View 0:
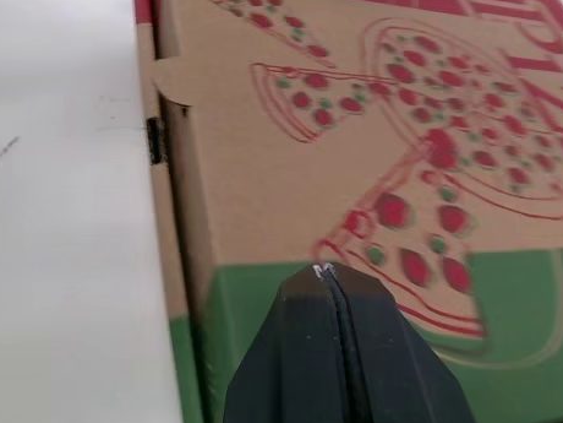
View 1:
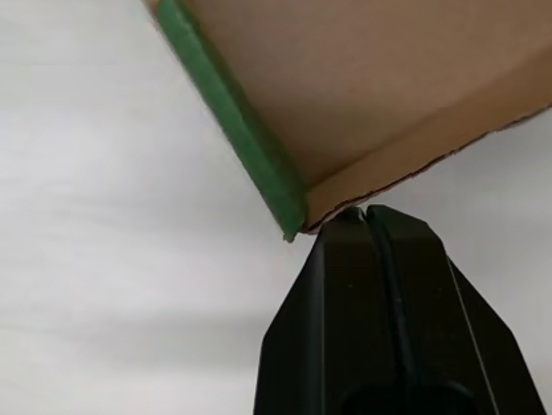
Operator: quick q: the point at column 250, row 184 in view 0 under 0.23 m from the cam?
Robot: Yep.
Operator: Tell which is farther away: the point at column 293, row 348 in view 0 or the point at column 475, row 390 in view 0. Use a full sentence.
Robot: Seen from the camera, of the point at column 293, row 348 in view 0 and the point at column 475, row 390 in view 0 the further one is the point at column 475, row 390 in view 0.
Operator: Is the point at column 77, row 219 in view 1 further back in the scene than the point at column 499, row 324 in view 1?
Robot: Yep.
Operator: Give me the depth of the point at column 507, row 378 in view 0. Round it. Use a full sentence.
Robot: The estimated depth of the point at column 507, row 378 in view 0 from the camera is 0.11 m.
